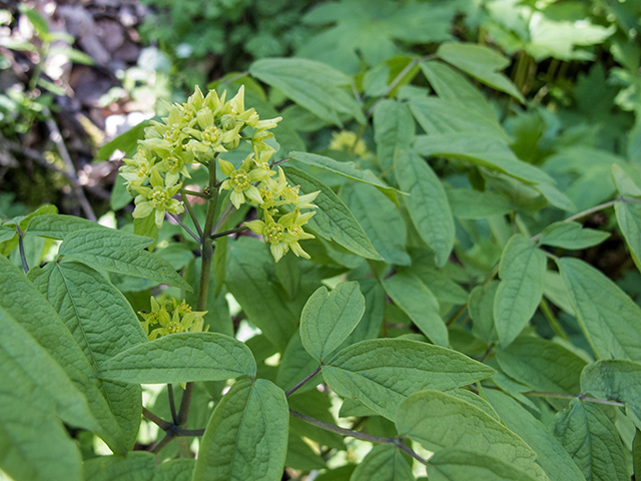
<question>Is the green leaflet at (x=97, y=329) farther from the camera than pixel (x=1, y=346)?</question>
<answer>Yep.</answer>
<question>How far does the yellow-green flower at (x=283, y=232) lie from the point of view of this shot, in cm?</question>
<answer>15.2</answer>
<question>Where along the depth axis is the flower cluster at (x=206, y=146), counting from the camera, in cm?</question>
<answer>13.9</answer>
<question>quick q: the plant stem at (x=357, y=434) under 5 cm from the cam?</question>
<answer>Nope.</answer>
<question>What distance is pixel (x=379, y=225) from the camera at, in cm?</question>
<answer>20.1</answer>
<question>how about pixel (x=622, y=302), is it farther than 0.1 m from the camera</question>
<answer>Yep.</answer>
